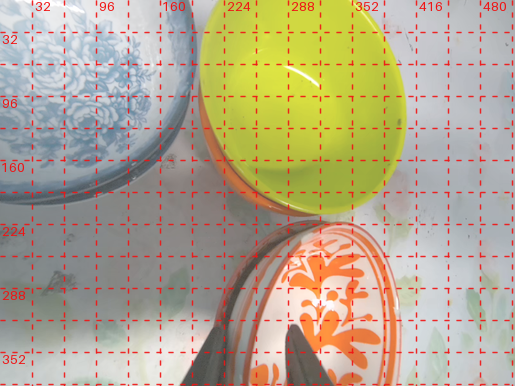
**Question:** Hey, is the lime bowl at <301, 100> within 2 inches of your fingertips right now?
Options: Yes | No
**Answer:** No

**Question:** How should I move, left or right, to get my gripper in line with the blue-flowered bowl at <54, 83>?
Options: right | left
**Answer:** left

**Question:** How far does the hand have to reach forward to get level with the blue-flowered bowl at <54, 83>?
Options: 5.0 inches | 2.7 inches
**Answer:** 2.7 inches

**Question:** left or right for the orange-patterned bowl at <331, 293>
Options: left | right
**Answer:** right

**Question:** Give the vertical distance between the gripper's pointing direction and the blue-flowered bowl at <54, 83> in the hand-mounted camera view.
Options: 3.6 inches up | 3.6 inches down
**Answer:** 3.6 inches up

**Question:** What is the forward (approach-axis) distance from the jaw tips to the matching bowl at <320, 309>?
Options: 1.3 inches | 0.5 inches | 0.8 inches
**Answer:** 1.3 inches

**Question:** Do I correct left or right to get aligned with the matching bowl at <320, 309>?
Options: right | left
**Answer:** right

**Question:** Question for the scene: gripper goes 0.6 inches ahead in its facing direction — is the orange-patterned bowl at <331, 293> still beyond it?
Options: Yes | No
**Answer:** Yes

